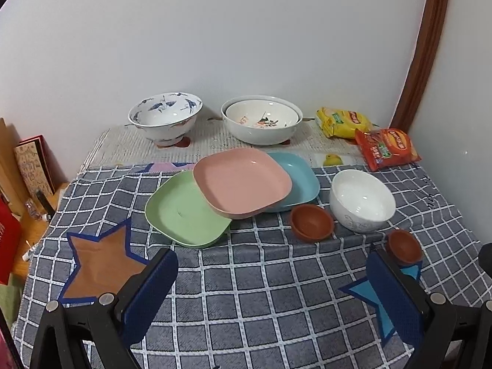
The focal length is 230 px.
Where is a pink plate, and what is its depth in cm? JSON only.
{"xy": [240, 181], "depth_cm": 38.1}
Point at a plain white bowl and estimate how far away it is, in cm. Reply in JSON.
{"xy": [361, 203], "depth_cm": 40.4}
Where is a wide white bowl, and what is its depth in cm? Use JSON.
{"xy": [164, 116], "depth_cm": 53.0}
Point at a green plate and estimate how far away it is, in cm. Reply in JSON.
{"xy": [176, 209], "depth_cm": 35.9}
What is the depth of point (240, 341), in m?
0.225
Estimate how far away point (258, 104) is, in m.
0.593
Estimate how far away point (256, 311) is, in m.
0.258
